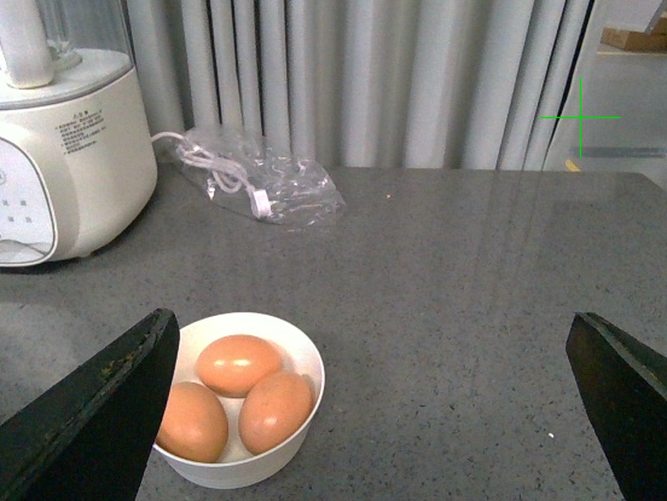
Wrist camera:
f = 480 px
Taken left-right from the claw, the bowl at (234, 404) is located 2.8in to the left.
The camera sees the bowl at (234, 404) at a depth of 12.8in.
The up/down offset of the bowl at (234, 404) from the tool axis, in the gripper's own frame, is 8.0in down.
